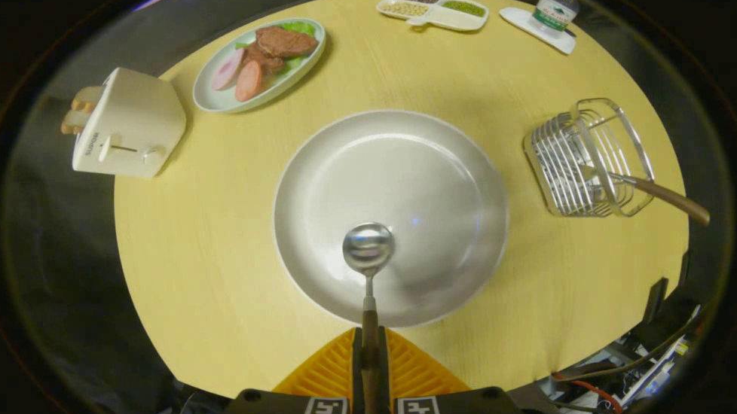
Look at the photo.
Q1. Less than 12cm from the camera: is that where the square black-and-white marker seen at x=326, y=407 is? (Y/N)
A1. Y

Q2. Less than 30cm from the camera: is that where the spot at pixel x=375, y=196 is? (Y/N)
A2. Y

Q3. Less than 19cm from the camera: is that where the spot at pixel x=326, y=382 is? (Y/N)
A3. Y

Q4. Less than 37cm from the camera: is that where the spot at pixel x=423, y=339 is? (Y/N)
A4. Y

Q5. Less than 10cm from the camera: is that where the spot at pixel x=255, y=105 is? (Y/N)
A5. N

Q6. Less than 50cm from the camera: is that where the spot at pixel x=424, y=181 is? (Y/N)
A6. Y

